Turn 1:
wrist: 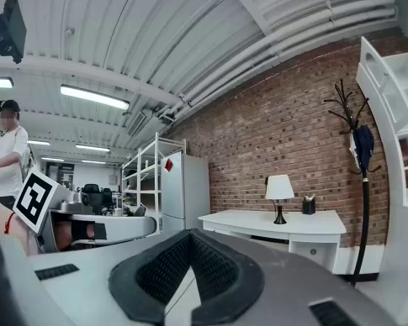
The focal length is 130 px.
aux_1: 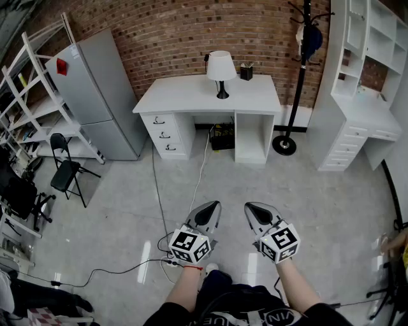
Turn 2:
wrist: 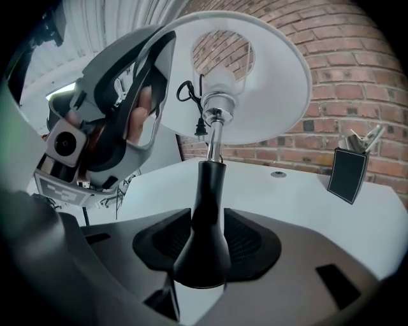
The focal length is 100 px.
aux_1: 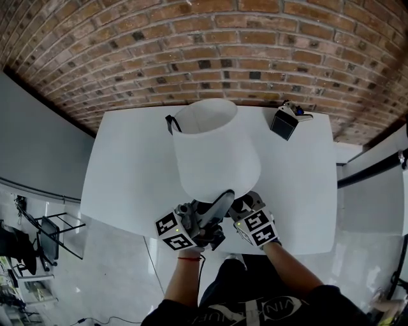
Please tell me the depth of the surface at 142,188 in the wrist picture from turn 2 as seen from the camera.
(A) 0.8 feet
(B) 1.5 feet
B
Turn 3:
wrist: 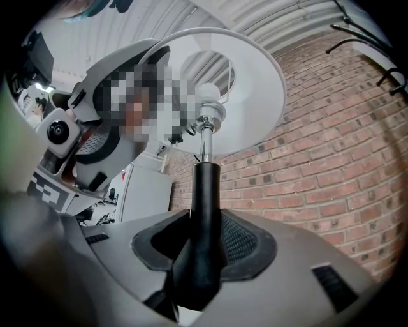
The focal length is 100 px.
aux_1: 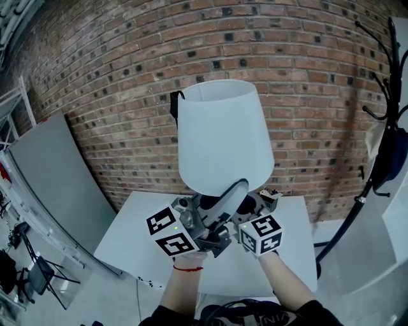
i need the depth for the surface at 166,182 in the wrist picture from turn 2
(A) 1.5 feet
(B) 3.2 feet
A
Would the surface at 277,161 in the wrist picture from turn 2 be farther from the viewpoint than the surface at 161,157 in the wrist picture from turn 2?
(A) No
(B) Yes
A
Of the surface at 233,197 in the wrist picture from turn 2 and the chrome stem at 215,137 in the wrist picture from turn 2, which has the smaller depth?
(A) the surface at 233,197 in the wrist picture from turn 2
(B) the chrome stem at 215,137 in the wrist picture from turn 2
B
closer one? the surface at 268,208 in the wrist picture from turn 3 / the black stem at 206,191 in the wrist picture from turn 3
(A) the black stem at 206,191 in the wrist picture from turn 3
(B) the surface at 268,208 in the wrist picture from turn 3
A
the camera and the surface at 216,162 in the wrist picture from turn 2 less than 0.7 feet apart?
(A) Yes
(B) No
A
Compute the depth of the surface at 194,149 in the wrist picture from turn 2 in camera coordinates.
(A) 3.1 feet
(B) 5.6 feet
A
